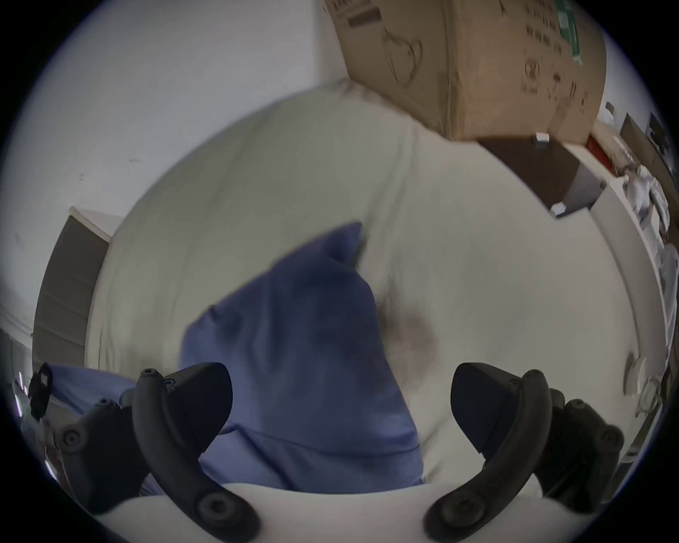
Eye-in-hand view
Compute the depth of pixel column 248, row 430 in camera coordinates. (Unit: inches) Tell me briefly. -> Along the camera's viewing axis, pixel column 248, row 430 is 4.9 inches out.
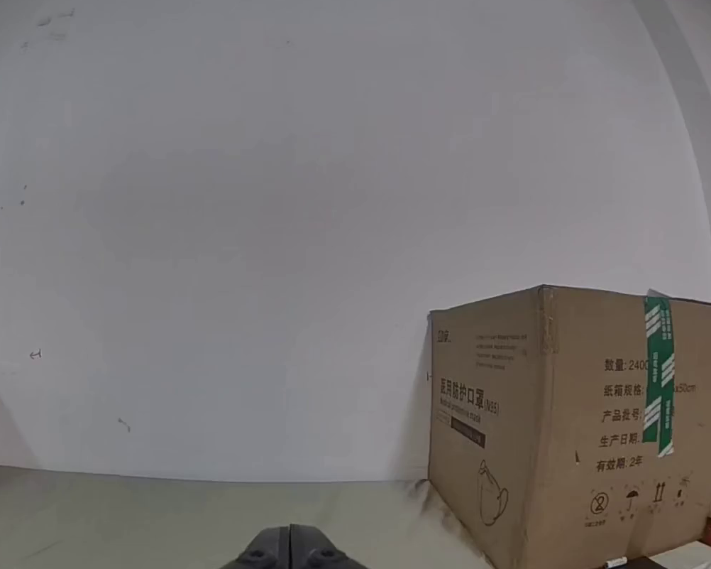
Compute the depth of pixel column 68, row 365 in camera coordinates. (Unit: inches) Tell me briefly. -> Along the camera's viewing axis, pixel column 68, row 365 is 40.4 inches out.
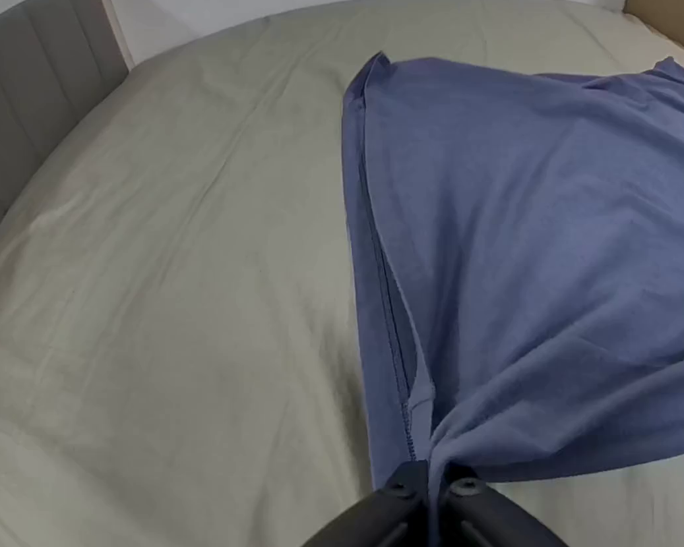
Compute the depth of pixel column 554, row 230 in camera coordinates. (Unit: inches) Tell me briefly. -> Along the camera's viewing axis, pixel column 554, row 230 is 8.8 inches out.
